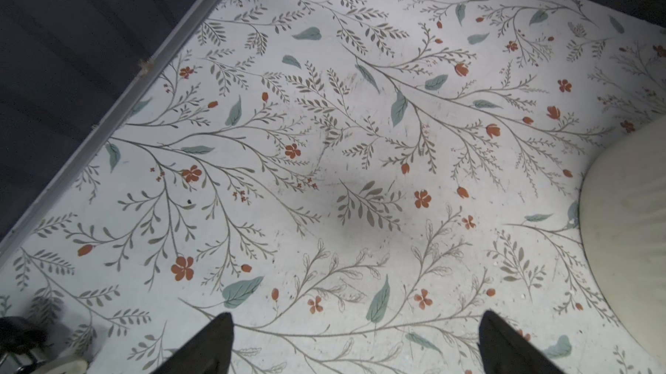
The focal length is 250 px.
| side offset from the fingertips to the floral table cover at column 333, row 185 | left: 1.7cm |
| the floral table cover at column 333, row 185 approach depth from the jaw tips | 14.2cm |
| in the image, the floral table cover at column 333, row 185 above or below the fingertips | above |
